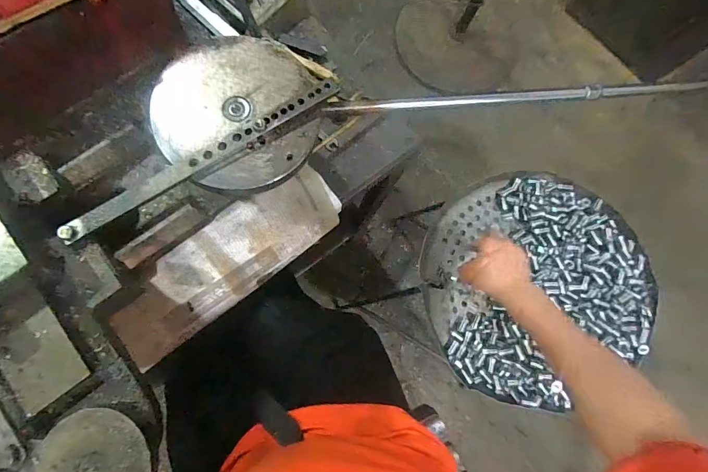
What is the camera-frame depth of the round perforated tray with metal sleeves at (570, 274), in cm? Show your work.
Opposite edges: (538, 172), (538, 410)
True span parallel to the image plane ≈ 40.0 cm
Span in the image = 410 − 172 = 238 px
Focal length ≈ 390 px
Depth = focal length × true span ÷ span in the image = 390 × 40.0 ÷ 238 = 65.5 cm
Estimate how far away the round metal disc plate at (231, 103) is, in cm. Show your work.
Opposite edges: (149, 122), (318, 122)
True span parallel to the image plane ≈ 19.4 cm
Span in the image = 318 − 149 = 169 px
Depth = focal length × true span ÷ span in the image = 390 × 19.4 ÷ 169 = 44.8 cm
